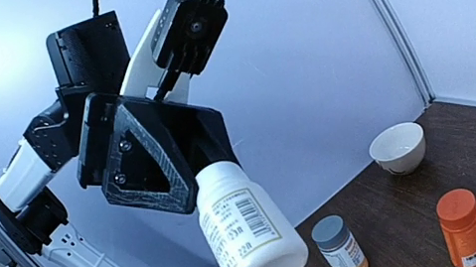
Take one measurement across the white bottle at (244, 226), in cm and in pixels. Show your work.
Actual size ~ 3.1 cm
Endpoints: (213, 250), (274, 204)
Size in pixels = sqrt((274 - 213)**2 + (250 - 204)**2) = 76 px
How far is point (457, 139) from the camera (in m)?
0.55
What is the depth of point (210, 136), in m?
0.20
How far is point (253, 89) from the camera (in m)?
0.69
